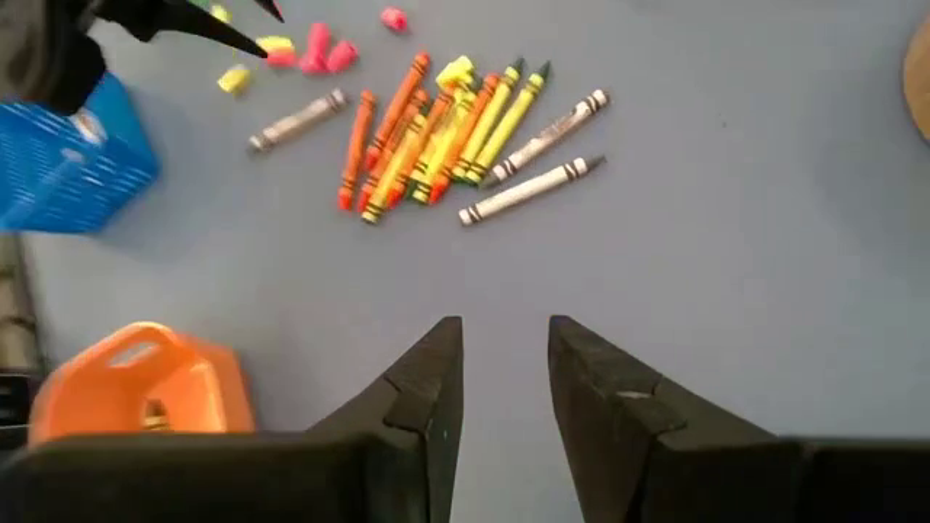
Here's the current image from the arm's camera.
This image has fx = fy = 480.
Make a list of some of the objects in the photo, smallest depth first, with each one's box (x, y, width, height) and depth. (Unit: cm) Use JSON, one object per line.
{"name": "white crayon", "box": [459, 155, 145, 70], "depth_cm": 26.7}
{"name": "white crayon", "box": [480, 89, 130, 100], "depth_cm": 27.4}
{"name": "yellow crayon", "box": [465, 62, 84, 123], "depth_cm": 28.7}
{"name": "yellow crayon", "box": [452, 57, 71, 125], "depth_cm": 29.3}
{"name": "yellow crayon", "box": [411, 89, 66, 116], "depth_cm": 29.4}
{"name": "orange plastic basket", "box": [29, 323, 225, 122], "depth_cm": 29.6}
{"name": "orange crayon", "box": [429, 74, 71, 131], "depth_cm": 29.8}
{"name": "yellow crayon", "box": [362, 112, 64, 112], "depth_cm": 30.0}
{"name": "orange crayon", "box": [388, 89, 67, 119], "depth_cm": 30.6}
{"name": "orange crayon", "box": [357, 89, 73, 123], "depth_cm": 31.4}
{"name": "orange crayon", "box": [365, 52, 65, 118], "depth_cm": 32.0}
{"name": "orange crayon", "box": [337, 90, 39, 121], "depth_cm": 32.7}
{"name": "blue plastic basket", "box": [0, 74, 158, 158], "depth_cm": 33.4}
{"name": "white crayon", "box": [248, 89, 99, 64], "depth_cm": 34.3}
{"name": "pink eraser cap", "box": [326, 41, 33, 32], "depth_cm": 34.4}
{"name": "pink eraser cap", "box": [298, 51, 30, 25], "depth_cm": 35.1}
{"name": "pink eraser cap", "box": [307, 22, 24, 35], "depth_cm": 35.6}

